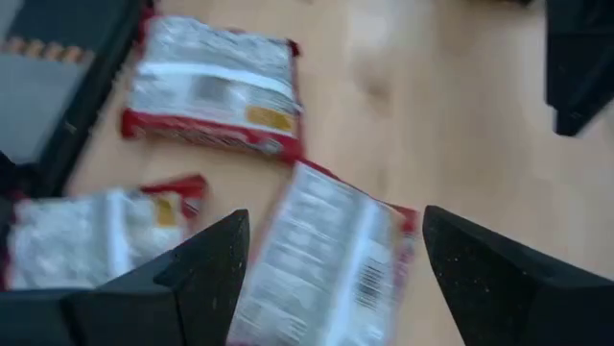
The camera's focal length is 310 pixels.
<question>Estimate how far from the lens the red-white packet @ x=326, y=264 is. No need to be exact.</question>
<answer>Roughly 0.19 m</answer>
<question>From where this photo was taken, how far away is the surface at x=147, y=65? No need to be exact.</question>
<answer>Roughly 0.22 m</answer>
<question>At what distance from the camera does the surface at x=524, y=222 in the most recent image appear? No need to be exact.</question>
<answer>Roughly 0.26 m</answer>
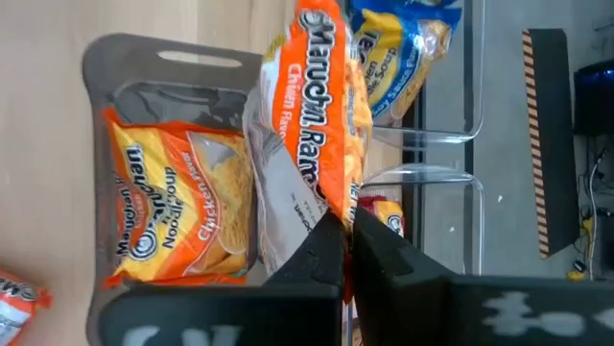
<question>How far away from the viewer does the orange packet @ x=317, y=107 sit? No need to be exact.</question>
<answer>Roughly 0.10 m</answer>
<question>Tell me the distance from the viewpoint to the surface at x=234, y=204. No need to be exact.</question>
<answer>Roughly 0.24 m</answer>
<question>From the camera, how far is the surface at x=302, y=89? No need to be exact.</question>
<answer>Roughly 0.11 m</answer>
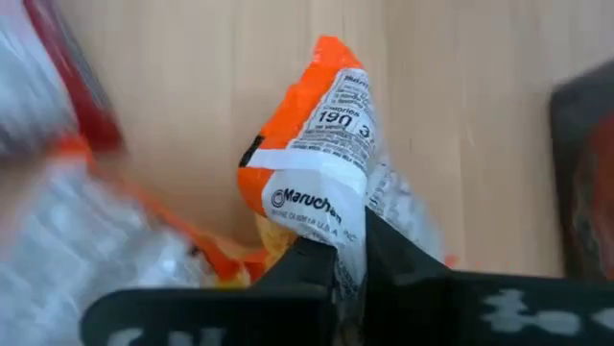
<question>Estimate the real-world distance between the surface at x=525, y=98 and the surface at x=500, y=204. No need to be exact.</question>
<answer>Roughly 0.07 m</answer>
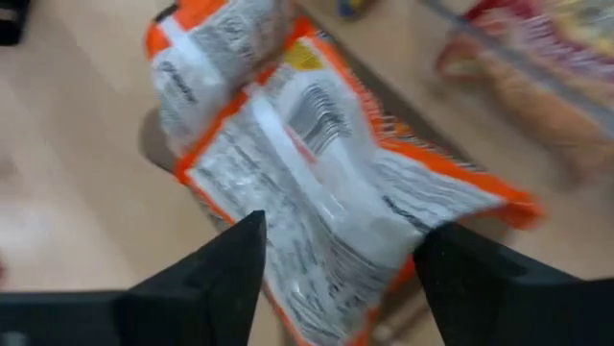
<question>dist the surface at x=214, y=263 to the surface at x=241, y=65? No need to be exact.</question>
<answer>Roughly 0.11 m</answer>
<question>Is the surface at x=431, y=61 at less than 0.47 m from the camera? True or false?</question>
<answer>True</answer>
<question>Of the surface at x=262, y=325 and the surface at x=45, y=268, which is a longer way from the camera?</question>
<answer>The surface at x=45, y=268</answer>
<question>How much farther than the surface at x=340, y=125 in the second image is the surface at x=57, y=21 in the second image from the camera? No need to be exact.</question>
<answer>Roughly 0.13 m</answer>
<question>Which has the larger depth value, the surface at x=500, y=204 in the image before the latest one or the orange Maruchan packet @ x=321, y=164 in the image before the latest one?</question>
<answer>The surface at x=500, y=204 in the image before the latest one</answer>
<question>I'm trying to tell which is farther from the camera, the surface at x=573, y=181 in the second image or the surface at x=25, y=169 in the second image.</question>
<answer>The surface at x=573, y=181 in the second image</answer>
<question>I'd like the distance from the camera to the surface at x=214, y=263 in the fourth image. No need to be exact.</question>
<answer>Roughly 0.07 m</answer>
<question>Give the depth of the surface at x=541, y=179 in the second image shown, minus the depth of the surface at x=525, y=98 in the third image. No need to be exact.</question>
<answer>1.71 m</answer>
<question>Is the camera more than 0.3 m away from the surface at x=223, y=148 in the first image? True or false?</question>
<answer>False</answer>
